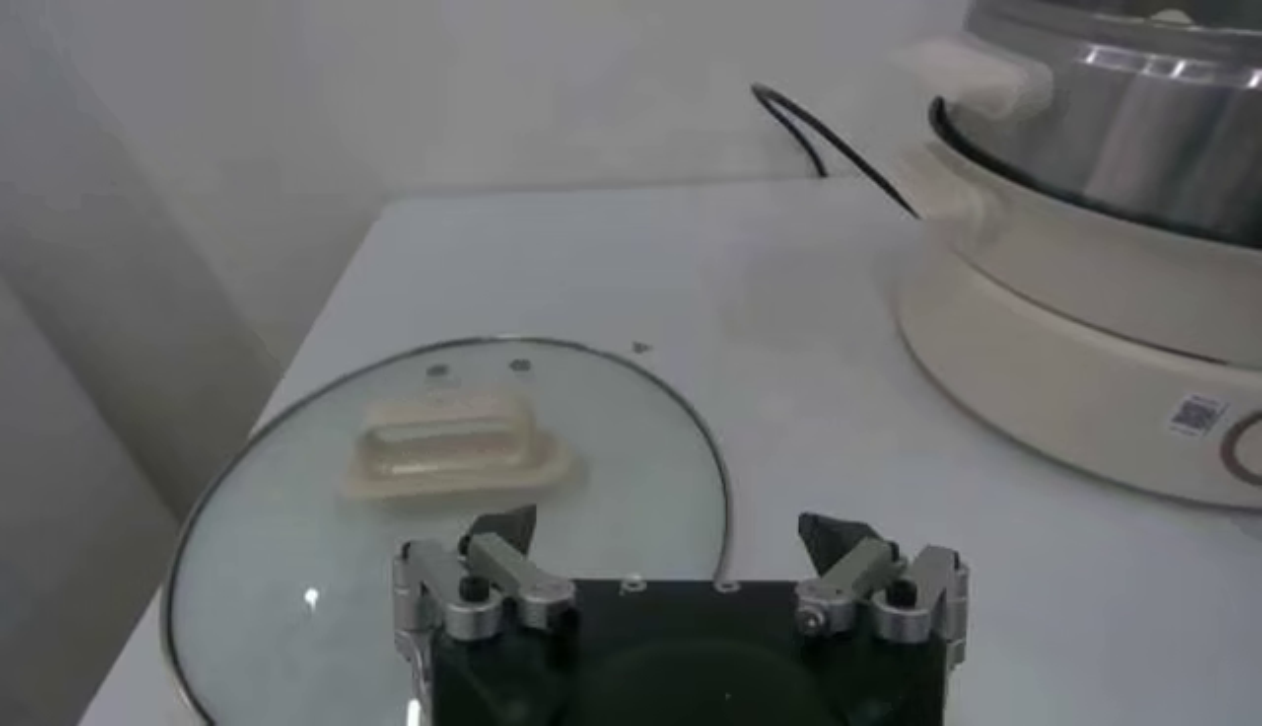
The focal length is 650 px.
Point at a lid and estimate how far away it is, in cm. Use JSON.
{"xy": [279, 634], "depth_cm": 28.0}
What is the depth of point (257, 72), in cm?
56.3
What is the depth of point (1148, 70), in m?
0.260
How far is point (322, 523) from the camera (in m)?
0.324
